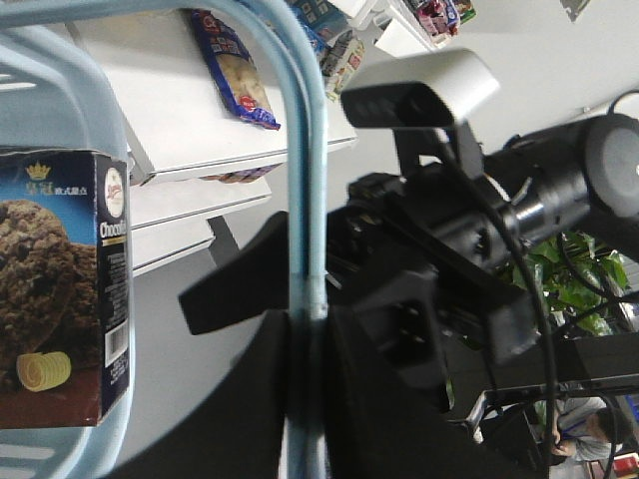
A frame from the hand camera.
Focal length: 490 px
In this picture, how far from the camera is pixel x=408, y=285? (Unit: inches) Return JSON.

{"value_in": 7.2}

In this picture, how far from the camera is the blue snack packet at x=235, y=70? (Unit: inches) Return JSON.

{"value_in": 30.6}

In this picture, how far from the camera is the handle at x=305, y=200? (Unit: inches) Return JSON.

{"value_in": 4.4}

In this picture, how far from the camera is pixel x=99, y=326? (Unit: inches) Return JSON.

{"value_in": 8.7}

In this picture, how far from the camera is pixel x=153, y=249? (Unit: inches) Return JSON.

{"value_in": 50.1}

